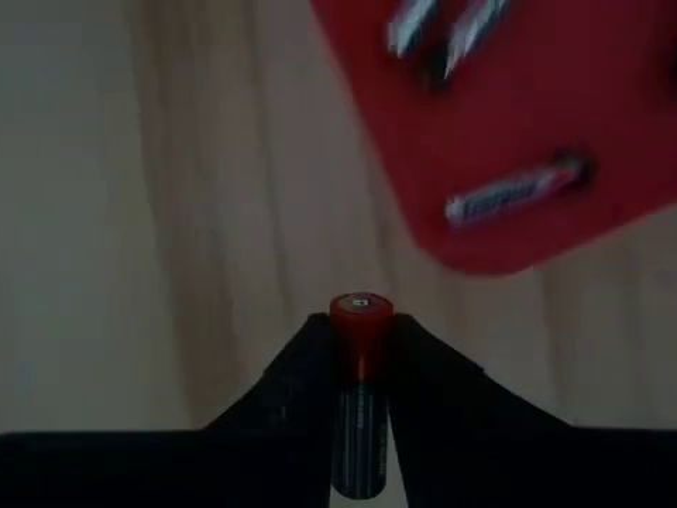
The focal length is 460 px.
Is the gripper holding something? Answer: Yes, it is.
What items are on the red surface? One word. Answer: Batteries
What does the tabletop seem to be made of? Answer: It seems to be made of wood.
Say the depth of the red-tipped battery @ (360, 328). In millimeters, please. Format: JSON Answer: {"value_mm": 94}
Judge whether the point at (421, 167) lies more than 200 millimeters away from the camera. Format: JSON Answer: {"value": false}
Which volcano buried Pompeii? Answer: Mount Vesuvius buried Pompeii in AD 79.
In this picture, how far from the camera is the point at (514, 115)? In millimeters, please. Format: JSON Answer: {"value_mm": 167}
